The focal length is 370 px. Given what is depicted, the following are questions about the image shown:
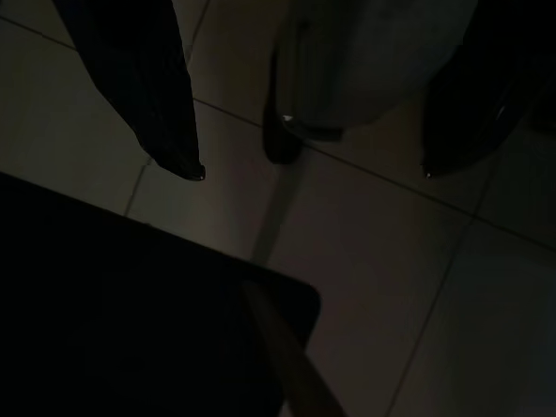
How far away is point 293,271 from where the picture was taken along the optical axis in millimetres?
669

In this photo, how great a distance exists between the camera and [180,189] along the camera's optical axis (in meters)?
0.653

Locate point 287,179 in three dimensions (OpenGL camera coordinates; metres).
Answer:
(0.017, 0.050, -0.651)

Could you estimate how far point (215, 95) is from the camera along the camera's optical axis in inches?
25.16

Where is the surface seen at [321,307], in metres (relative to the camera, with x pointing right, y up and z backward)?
(0.080, -0.182, -0.677)

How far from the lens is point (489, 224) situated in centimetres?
67.6

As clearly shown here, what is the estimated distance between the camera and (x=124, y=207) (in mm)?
655

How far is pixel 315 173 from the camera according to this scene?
0.651 meters

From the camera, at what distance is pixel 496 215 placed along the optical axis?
675 millimetres

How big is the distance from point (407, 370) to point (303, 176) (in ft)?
1.388

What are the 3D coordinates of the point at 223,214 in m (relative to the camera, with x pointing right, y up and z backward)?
(-0.095, -0.011, -0.657)

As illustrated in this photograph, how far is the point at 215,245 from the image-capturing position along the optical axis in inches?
26.01

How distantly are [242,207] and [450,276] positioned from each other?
0.405 m

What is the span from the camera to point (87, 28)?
2.52 inches

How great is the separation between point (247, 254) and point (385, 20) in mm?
570

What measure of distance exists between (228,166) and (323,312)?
12.35 inches

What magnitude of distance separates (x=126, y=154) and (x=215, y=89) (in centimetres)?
19.2

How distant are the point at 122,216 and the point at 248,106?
29.0 cm
